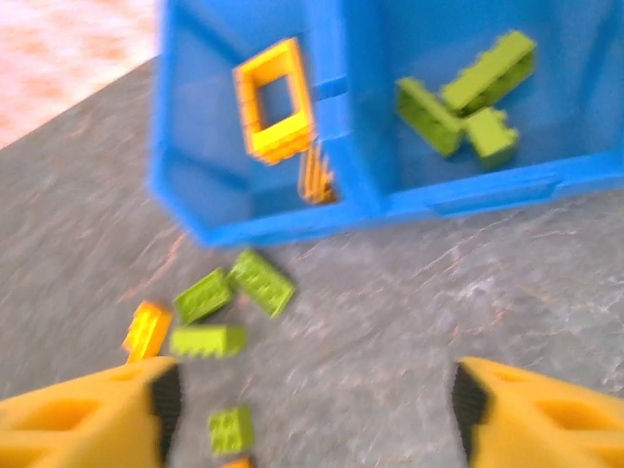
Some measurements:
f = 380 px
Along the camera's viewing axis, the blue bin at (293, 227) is two hundred eighty-seven millimetres out.
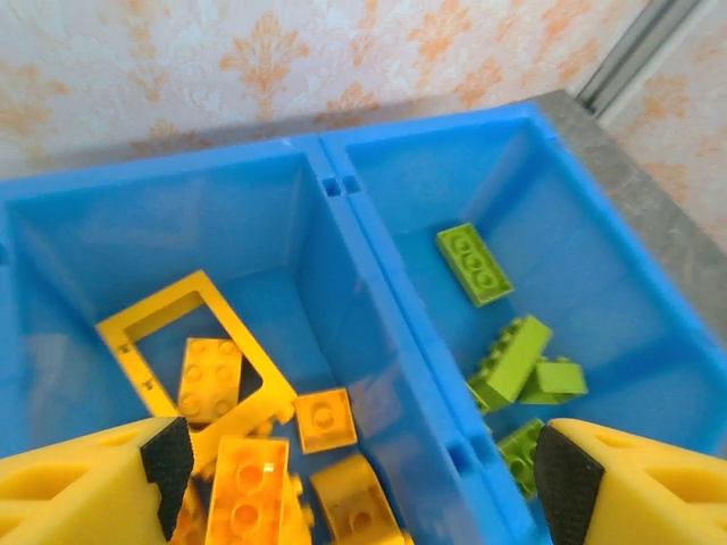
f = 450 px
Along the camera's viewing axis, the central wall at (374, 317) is two hundred one millimetres out.
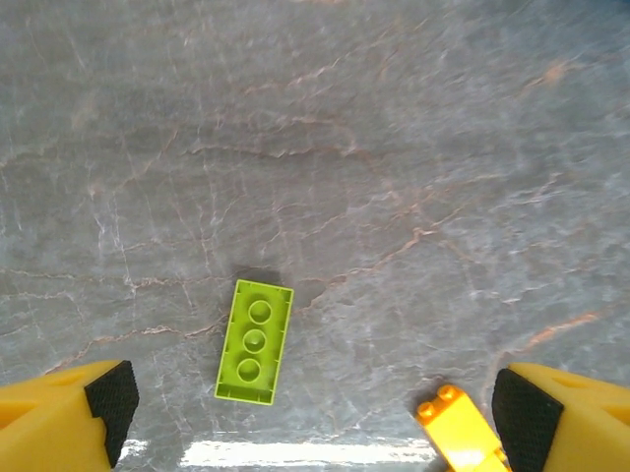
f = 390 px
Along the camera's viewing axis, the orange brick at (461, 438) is two hundred twenty millimetres out.
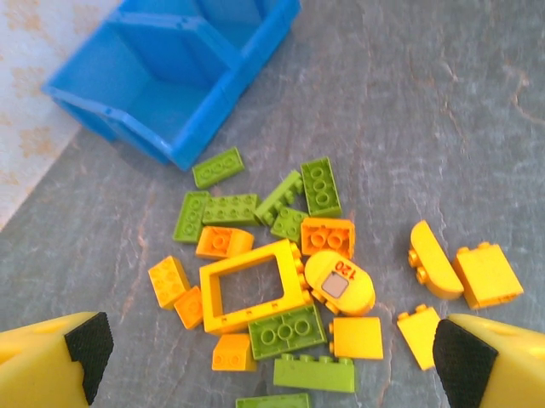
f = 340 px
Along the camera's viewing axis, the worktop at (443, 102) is three hundred seventy-two millimetres out.
